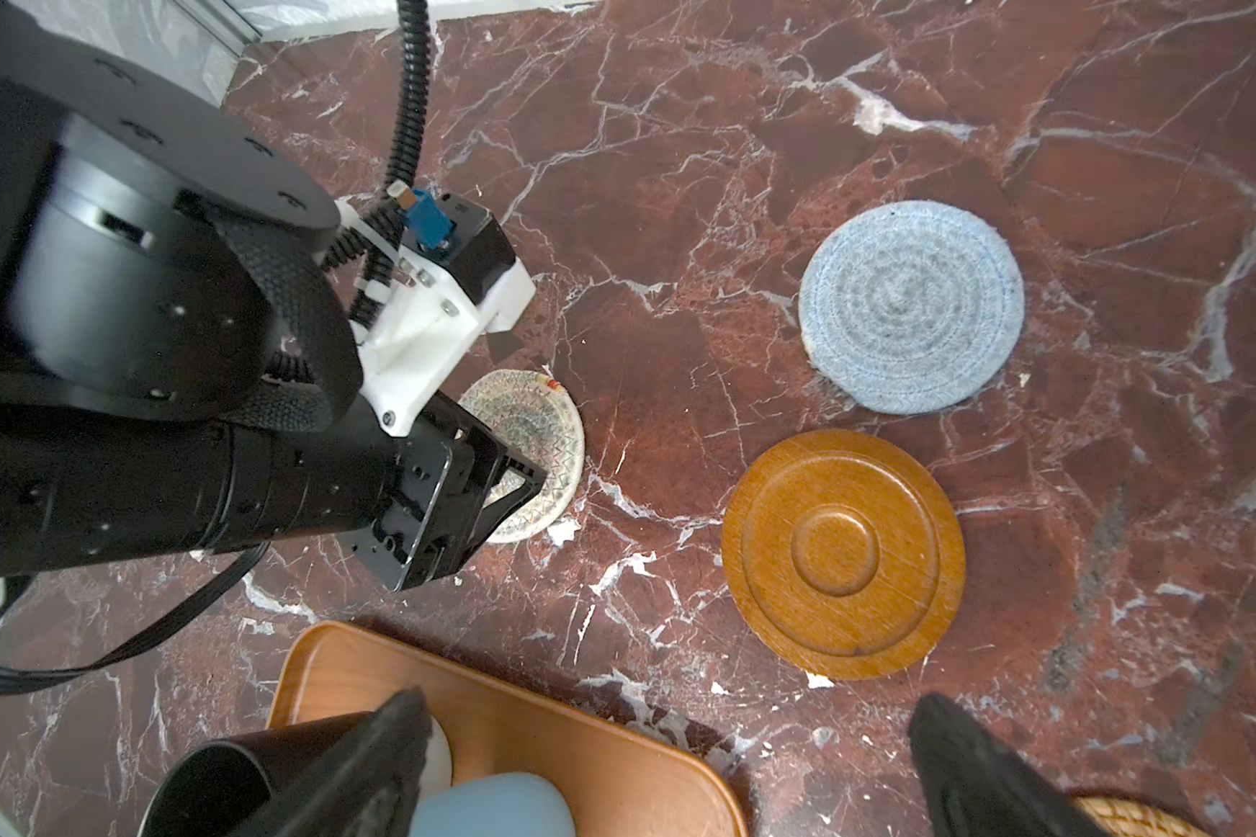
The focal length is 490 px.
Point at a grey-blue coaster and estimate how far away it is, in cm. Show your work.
Position in the image: (912, 292)
Opposite edges: (900, 202), (923, 412)
Apparent size = sqrt((923 - 900)^2 + (412 - 202)^2) = 211 px
Real size: about 10.9 cm
Distance from the camera = focal length * real size / apparent size = 490 * 10.9 / 211 = 25.3 cm
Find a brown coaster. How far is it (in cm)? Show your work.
Position in the image: (840, 524)
Opposite edges: (731, 587), (956, 520)
Apparent size = sqrt((956 - 731)^2 + (587 - 520)^2) = 235 px
Real size: about 10.8 cm
Distance from the camera = focal length * real size / apparent size = 490 * 10.8 / 235 = 22.5 cm
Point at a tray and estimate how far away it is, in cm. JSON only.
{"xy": [653, 808], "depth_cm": 24.1}
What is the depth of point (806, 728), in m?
0.23
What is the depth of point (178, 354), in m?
0.12
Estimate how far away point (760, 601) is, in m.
0.24
